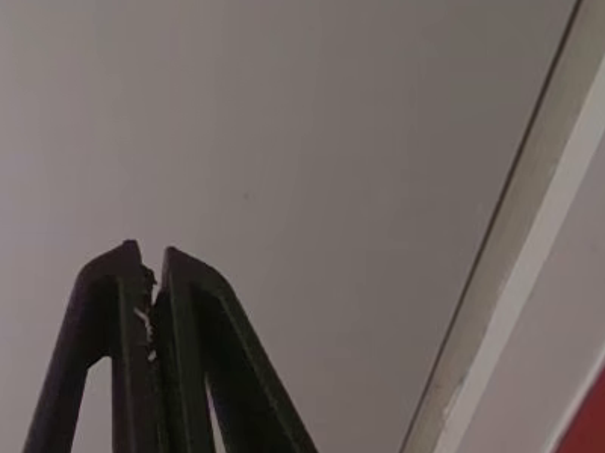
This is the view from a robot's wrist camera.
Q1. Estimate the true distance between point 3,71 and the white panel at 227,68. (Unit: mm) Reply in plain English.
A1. ~168 mm

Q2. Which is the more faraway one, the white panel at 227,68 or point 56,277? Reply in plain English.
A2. That would be point 56,277.

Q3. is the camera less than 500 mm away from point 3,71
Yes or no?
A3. No.

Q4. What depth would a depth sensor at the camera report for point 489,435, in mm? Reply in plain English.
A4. Its depth is about 999 mm.

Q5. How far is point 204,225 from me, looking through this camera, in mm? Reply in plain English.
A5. The depth is 844 mm.

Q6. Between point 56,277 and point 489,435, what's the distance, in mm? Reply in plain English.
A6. Estimated: 445 mm.

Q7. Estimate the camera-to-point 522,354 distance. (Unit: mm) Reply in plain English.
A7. Its depth is about 925 mm.

